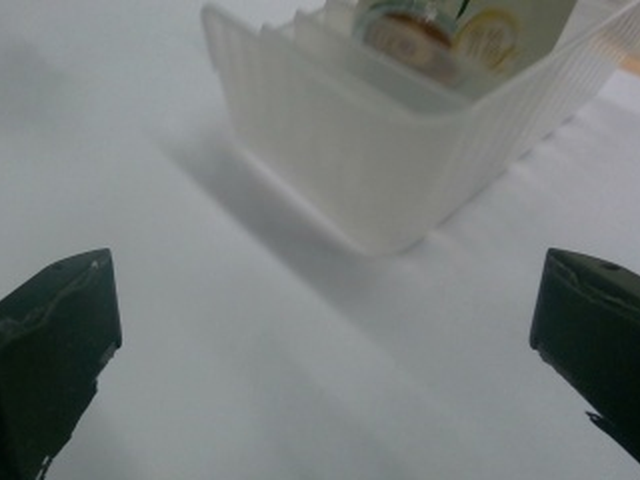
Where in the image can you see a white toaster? I don't see a white toaster.
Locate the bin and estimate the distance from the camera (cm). (x=405, y=159), 17.6 centimetres
